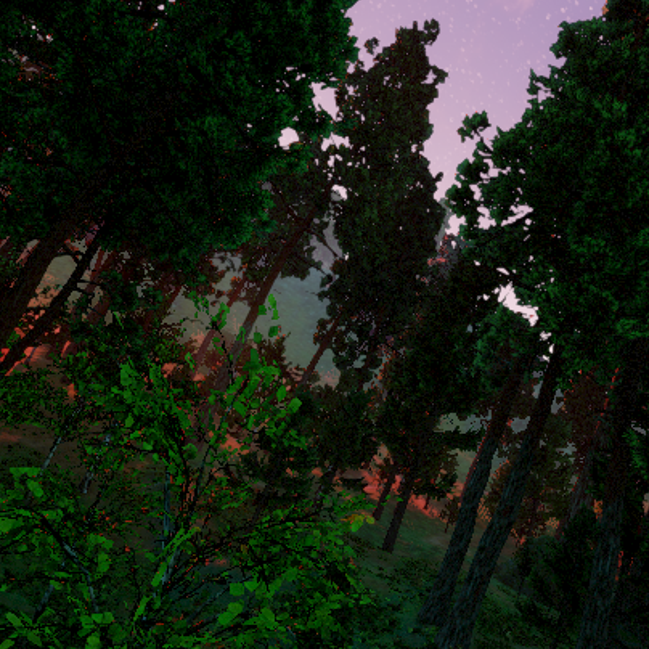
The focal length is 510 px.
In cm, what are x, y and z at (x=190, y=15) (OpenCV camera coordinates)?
(-556, -1307, 2095)

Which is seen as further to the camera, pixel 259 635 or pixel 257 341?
pixel 259 635

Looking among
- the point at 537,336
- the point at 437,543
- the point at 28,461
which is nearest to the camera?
the point at 537,336

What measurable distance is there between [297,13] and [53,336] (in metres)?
41.9

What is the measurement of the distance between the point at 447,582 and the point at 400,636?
3.09m

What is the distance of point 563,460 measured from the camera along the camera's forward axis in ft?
158

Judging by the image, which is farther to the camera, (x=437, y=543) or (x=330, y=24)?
(x=437, y=543)

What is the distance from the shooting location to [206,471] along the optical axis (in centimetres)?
3779

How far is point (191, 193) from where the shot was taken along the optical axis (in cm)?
2129

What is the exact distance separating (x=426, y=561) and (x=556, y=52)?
31005 mm

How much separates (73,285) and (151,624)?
18.5 metres

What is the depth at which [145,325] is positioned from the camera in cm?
4642

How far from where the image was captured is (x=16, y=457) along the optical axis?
99.9ft

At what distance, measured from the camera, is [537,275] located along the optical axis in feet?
64.4

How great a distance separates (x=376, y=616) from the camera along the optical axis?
2244 centimetres

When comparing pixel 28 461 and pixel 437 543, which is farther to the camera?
pixel 437 543

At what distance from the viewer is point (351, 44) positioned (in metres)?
16.1

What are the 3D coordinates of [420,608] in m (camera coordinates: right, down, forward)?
(4.30, 12.16, 23.36)

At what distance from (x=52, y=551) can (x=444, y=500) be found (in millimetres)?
64565

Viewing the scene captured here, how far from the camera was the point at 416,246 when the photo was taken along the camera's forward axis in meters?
47.9

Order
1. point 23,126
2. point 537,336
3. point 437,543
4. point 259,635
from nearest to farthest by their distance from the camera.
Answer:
point 259,635 → point 23,126 → point 537,336 → point 437,543

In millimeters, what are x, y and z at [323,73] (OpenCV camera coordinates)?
(18, -7374, 14377)

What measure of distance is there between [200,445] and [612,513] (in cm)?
3214
